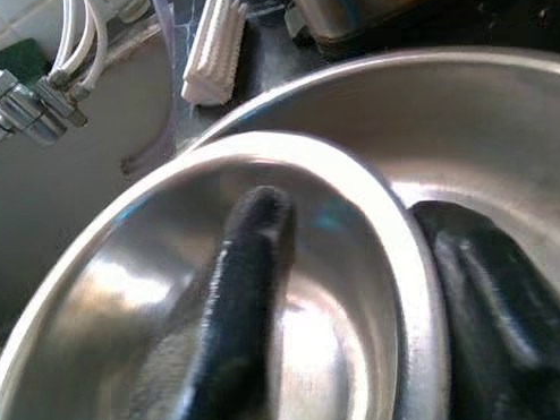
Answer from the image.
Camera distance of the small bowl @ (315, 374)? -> 12.8 cm.
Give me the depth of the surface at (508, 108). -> 12.5 cm.
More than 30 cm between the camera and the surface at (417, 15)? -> No.
